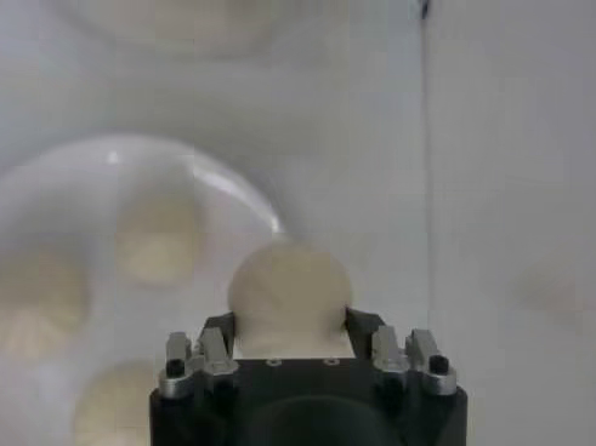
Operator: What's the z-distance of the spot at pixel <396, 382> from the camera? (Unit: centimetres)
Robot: 15.0
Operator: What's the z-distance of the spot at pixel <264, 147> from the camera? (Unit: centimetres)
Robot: 41.8
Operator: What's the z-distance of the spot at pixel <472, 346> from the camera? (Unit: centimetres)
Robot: 44.3
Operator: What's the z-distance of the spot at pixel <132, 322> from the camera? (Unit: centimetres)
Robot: 34.5
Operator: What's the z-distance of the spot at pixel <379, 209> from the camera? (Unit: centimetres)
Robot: 47.1
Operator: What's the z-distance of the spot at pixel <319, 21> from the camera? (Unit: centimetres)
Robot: 46.0
